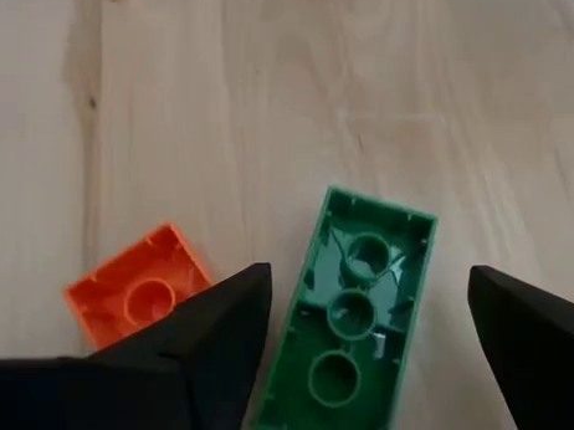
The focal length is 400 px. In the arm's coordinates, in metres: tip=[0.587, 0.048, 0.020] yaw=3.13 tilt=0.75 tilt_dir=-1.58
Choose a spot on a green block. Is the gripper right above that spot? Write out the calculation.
Green block: pixel (348, 311)
Where the gripper would land: (374, 276)
Error right in the image ≈ -0.007 m
Error up in the image ≈ -0.009 m
Image right, in the arm's axes = (cos(yaw), sin(yaw)) = (cos(3.13), sin(3.13)) = (-1.000, 0.012)
Image up, in the arm's axes = (-sin(yaw), cos(yaw)) = (-0.012, -1.000)
Move = error right * image right + error up * image up = -0.007 * (-1.000, 0.012) + (-0.009) * (-0.012, -1.000) = (0.007, 0.009) m
New position = tip + move = (0.587, 0.048) + (0.007, 0.009) = (0.594, 0.057) m
Length of the move = sqrt(0.007^2 + 0.009^2) = 0.011 m
Lined up (within 0.02 m)? 0.011 < 0.02, so yes
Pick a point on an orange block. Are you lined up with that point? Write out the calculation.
Orange block: pixel (138, 287)
Where the gripper would land: (374, 276)
Error right in the image ≈ -0.060 m
Error up in the image ≈ -0.005 m
Image right, in the arm's axes = (cos(yaw), sin(yaw)) = (cos(3.13), sin(3.13)) = (-1.000, 0.012)
Image up, in the arm's axes = (-sin(yaw), cos(yaw)) = (-0.012, -1.000)
Move = error right * image right + error up * image up = -0.060 * (-1.000, 0.012) + (-0.005) * (-0.012, -1.000) = (0.060, 0.004) m
New position = tip + move = (0.587, 0.048) + (0.060, 0.004) = (0.647, 0.052) m
Length of the move = sqrt(0.060^2 + 0.004^2) = 0.060 m
Lined up (within 0.02 m)? 0.060 >= 0.02, so no
